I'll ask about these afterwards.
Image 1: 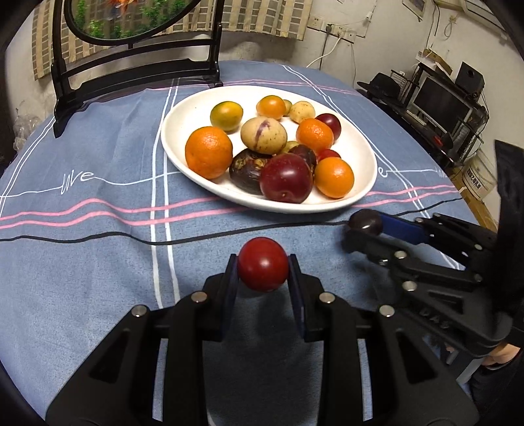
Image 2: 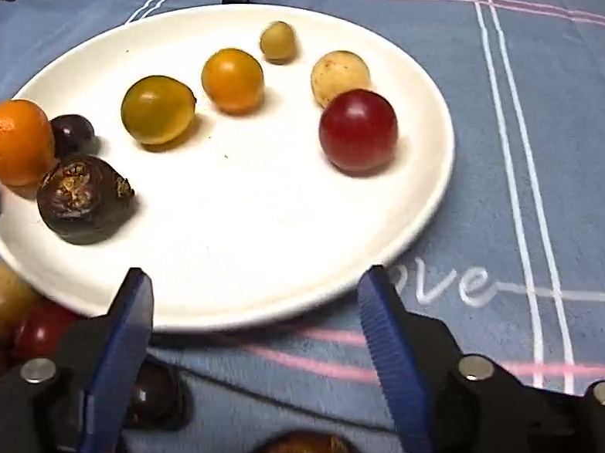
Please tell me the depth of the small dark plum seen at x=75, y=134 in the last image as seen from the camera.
24.9 cm

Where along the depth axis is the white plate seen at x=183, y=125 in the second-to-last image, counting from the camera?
21.8 cm

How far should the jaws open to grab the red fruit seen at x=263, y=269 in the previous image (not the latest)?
2.8 cm

